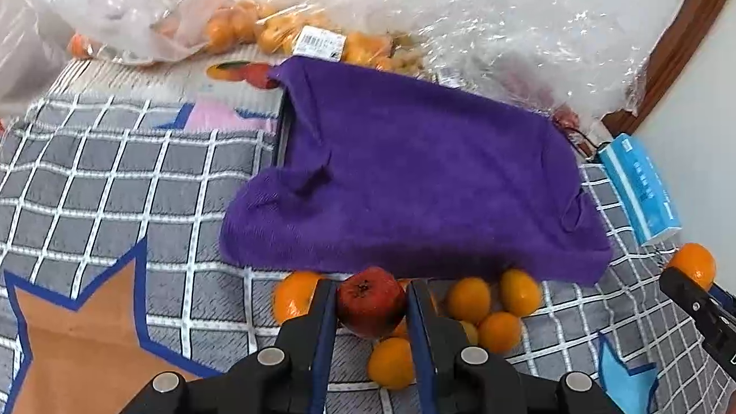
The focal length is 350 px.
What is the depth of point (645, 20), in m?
0.44
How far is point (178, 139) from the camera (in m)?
0.26
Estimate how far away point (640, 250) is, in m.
0.36
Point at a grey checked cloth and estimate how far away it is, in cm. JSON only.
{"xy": [93, 194], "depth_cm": 20.8}
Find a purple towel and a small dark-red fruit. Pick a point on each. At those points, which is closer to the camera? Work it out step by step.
Purple towel: at (411, 177), depth ≈ 30.9 cm
Small dark-red fruit: at (371, 301), depth ≈ 10.8 cm
Depths: 10.8 < 30.9
Answer: small dark-red fruit
